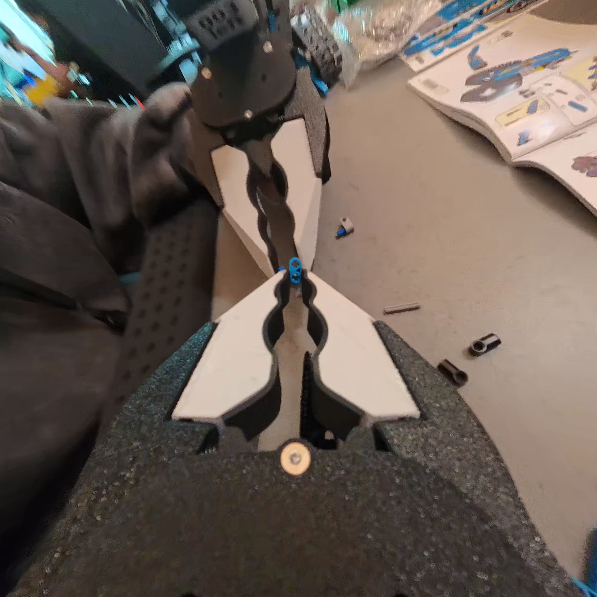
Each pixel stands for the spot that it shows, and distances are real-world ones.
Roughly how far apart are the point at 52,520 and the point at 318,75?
2.097ft

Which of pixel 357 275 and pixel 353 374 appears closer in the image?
pixel 353 374

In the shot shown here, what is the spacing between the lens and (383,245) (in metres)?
0.211

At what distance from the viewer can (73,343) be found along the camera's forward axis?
0.948ft

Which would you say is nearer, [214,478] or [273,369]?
[214,478]

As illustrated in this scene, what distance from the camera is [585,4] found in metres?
0.245

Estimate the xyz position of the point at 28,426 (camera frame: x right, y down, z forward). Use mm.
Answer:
(-249, 118, 231)

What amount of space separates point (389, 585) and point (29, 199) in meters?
0.439

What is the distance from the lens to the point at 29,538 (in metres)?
0.262

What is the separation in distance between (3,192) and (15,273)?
0.310 feet

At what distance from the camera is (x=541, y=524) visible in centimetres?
11.1

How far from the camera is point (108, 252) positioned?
395 mm

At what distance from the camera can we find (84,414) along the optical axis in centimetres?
26.4

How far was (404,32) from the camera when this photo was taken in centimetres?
30.0

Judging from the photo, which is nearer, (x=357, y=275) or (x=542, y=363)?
(x=542, y=363)

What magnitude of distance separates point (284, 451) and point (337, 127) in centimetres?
36.4

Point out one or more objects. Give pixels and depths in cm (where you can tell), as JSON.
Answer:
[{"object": "blue two-hole link", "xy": [295, 270]}, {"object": "booklet", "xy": [516, 97], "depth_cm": 20.5}]

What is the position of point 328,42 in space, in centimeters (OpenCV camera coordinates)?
(4.0, -34.0, 33.3)
